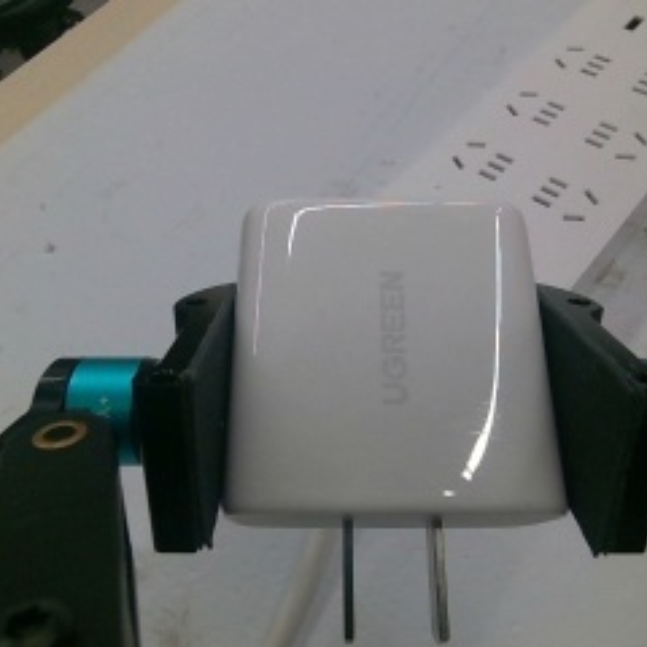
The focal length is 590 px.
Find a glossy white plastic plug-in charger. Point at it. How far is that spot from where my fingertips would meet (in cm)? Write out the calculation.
Where the fingertips would meet: pixel (379, 362), depth ≈ 11.4 cm
Glossy white plastic plug-in charger: pixel (394, 424), depth ≈ 8.9 cm
Forward = object depth - fingertip depth = 8.9 - 11.4 = -2.5 cm
Right of the fingertips ≈ 0.0 cm
Down from the fingertips ≈ 0.8 cm
Total distance = √(forward² + right² + down²) = √((-2.5)² + 0.0² + 0.8²) = 2.6 cm
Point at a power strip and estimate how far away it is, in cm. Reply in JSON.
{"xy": [578, 138], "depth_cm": 25.0}
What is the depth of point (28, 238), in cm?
29.7
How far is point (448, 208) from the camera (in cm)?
10.6
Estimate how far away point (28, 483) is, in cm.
6.3
